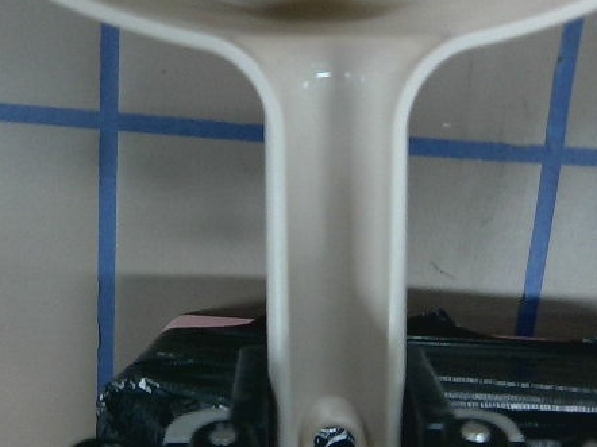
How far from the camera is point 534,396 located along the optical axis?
25.9 cm

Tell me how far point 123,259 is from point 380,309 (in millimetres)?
236

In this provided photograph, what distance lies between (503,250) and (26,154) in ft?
0.865

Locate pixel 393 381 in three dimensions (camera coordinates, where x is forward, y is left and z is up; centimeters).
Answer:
(14.4, -2.2, -3.6)

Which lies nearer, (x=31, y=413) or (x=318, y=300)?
(x=318, y=300)

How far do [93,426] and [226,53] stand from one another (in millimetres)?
298

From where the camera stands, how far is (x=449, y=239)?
34.6 centimetres

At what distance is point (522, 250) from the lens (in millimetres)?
348

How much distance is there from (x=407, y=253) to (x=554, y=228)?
0.264 ft

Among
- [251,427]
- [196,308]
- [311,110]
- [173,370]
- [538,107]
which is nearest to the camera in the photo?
[251,427]

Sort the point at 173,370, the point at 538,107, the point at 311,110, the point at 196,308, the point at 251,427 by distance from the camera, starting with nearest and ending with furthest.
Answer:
the point at 251,427 → the point at 311,110 → the point at 173,370 → the point at 538,107 → the point at 196,308

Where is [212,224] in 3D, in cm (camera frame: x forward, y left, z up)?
(34.5, 4.7, -0.1)

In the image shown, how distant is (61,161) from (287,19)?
20.0 centimetres

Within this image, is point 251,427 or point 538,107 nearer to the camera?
point 251,427

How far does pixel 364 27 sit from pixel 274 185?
63 mm

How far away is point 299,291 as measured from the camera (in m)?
0.146

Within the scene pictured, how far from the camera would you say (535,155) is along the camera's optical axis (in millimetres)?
337

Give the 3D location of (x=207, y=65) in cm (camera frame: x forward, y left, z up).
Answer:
(32.8, 4.7, 8.2)

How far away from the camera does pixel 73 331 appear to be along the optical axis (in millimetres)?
358

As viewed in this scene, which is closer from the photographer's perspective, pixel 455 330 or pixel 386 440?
pixel 386 440

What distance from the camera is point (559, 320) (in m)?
0.356

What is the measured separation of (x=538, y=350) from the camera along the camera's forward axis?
0.319 m

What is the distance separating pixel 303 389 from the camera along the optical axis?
0.483 feet
